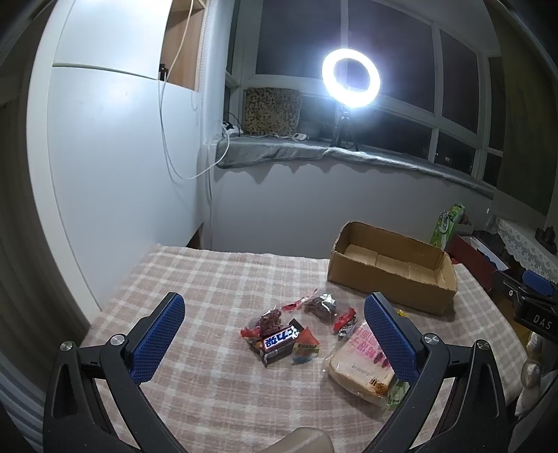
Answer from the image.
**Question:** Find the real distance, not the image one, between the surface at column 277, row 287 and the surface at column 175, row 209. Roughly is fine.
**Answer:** 16 inches

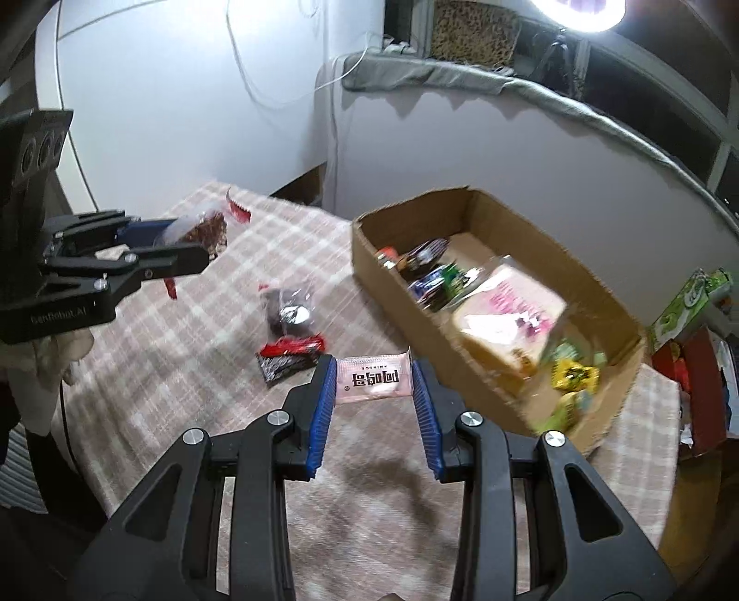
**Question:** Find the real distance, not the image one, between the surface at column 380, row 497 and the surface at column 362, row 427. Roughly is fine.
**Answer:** 2 inches

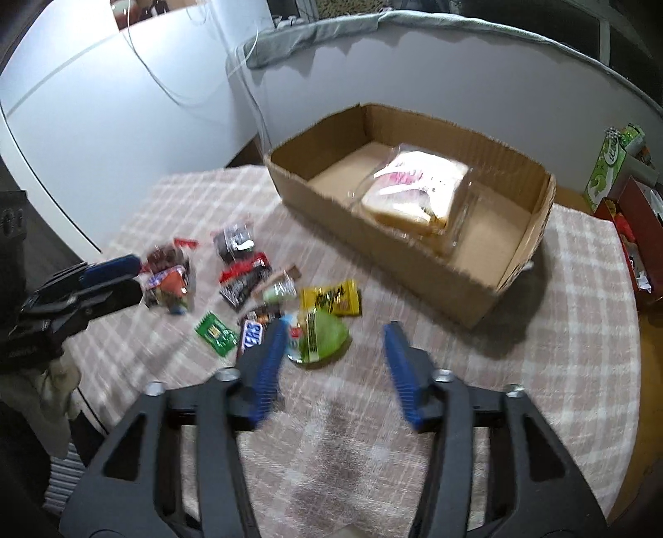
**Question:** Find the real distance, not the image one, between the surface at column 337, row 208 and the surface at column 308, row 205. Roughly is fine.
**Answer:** 2 inches

